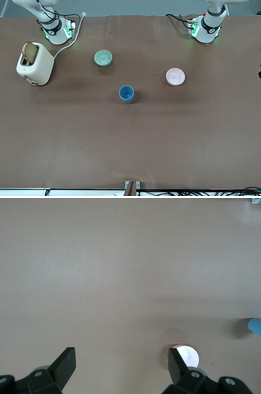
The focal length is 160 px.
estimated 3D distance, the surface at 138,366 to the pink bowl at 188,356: 21.1 centimetres
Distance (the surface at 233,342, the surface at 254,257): 35.6 centimetres
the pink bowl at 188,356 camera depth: 64.6 centimetres
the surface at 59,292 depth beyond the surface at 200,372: 50.2 centimetres
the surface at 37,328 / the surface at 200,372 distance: 67.3 centimetres
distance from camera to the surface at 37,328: 62.8 centimetres
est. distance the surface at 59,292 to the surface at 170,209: 53.3 centimetres
